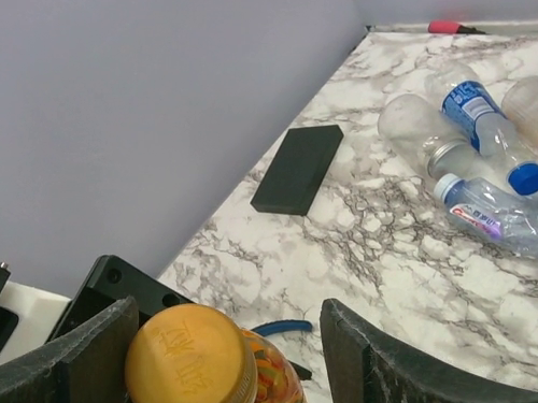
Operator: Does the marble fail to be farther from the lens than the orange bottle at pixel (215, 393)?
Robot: no
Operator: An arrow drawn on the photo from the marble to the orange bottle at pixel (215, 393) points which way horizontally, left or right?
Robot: left
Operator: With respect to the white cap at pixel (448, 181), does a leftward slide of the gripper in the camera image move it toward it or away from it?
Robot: away from it
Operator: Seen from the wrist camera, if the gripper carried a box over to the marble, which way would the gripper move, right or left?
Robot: right
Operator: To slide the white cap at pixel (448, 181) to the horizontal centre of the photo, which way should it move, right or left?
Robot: left
